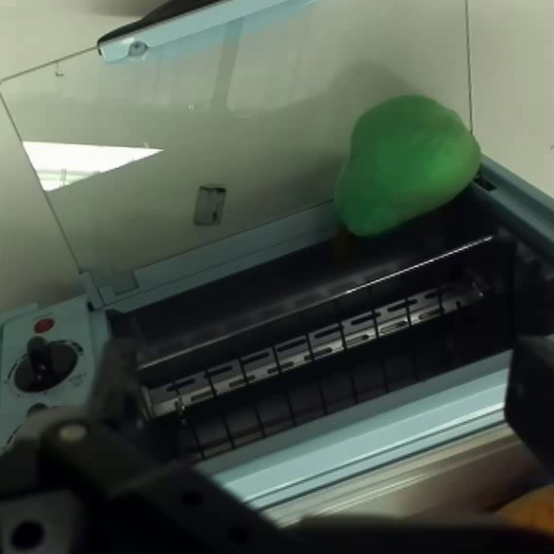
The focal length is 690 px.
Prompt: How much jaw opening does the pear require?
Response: 2.9 inches

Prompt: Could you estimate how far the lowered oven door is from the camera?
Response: 17.2 inches

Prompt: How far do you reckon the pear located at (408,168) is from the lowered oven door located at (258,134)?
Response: 4.5 inches

